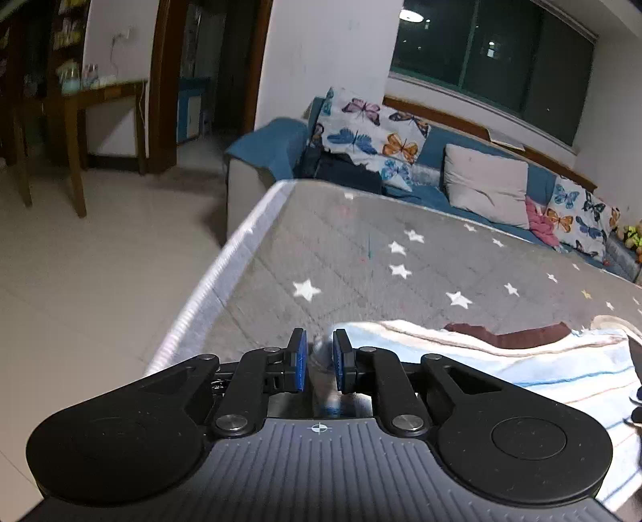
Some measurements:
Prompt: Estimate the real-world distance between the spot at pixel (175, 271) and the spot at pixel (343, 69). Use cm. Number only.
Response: 152

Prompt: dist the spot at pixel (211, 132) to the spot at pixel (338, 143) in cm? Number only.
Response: 230

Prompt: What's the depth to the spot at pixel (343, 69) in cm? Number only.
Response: 158

